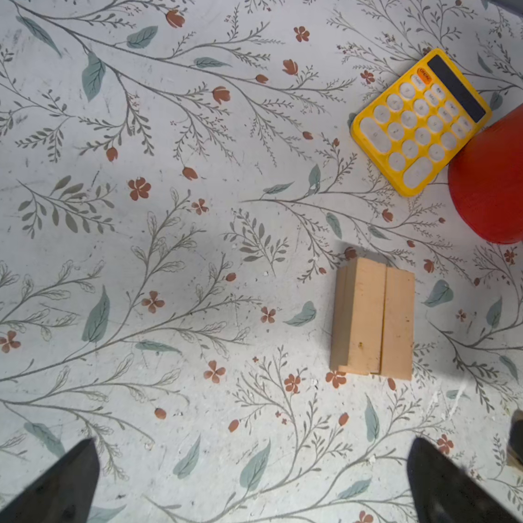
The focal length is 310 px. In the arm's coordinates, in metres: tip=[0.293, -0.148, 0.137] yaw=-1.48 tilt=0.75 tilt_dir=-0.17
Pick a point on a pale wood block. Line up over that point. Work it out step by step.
Pale wood block: at (398, 279)
Spot straight below the gripper: (205, 407)
Offset right in the picture ≈ 0.138 m
Offset up in the picture ≈ 0.083 m
Picture right, in the arm's axes = (cos(yaw), sin(yaw)) = (cos(-1.48), sin(-1.48)) = (0.091, -0.996)
Picture up, in the arm's axes = (-sin(yaw), cos(yaw)) = (0.996, 0.091)
Move = offset right × picture right + offset up × picture up = 0.138 × (0.091, -0.996) + 0.083 × (0.996, 0.091) = (0.095, -0.130) m
Target = tip + move = (0.293, -0.148) + (0.095, -0.130) = (0.388, -0.278) m
Length of the move = √(0.095² + (-0.130)²) = 0.161 m
Lined up before moving (within 0.02 m)? 0.161 ≥ 0.02, so no
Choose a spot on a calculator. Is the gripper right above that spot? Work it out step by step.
Calculator: at (429, 112)
Spot straight below the gripper: (205, 407)
Offset right in the picture ≈ 0.203 m
Offset up in the picture ≈ 0.242 m
Picture right, in the arm's axes = (cos(yaw), sin(yaw)) = (cos(-1.48), sin(-1.48)) = (0.091, -0.996)
Picture up, in the arm's axes = (-sin(yaw), cos(yaw)) = (0.996, 0.091)
Move = offset right × picture right + offset up × picture up = 0.203 × (0.091, -0.996) + 0.242 × (0.996, 0.091) = (0.260, -0.180) m
Target = tip + move = (0.293, -0.148) + (0.260, -0.180) = (0.553, -0.328) m
Length of the move = √(0.260² + (-0.180)²) = 0.316 m
Lined up (within 0.02 m)? 0.316 ≥ 0.02, so no
